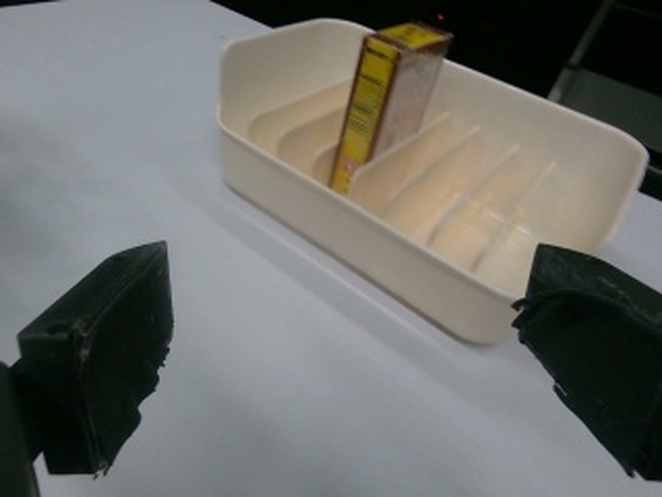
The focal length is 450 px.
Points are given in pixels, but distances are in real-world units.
Between point (164, 388) and point (383, 367), the distance is 10.9 centimeters.
The image puts point (383, 367) at a depth of 23.5 centimeters.
Point (445, 297) and point (40, 139) sit about 30.6 centimeters from each other.
Measured from the camera, point (514, 222) is 32.5 centimeters away.
Checking point (445, 297) against point (40, 139), the one with less depth is point (445, 297).
